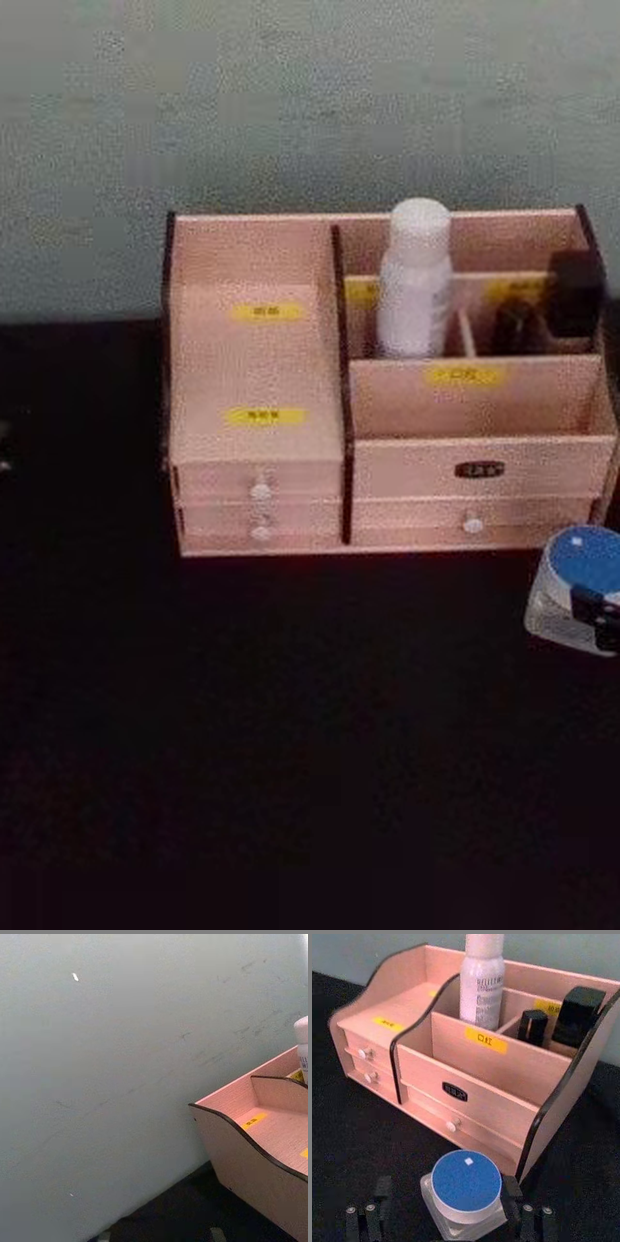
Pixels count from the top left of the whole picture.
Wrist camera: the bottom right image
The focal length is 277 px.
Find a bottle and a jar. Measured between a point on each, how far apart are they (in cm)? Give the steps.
Bottle: at (484, 978), depth ≈ 26.3 cm
Jar: at (465, 1190), depth ≈ 20.4 cm
Gap across the image ≈ 18.5 cm
Depth gap = 26.3 - 20.4 = 5.9 cm
Total distance = √(gap across the image² + depth gap²) = √(18.5² + 5.9²) = 19.4 cm
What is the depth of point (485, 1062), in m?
0.296
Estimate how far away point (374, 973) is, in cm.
36.3
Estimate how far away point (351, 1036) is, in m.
0.355
